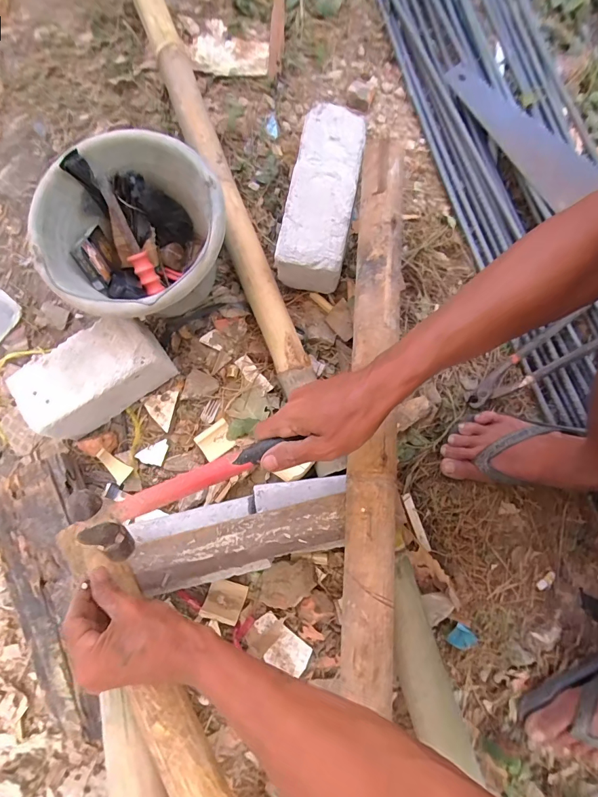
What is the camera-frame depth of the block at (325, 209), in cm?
60.2
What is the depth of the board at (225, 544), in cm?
46.9
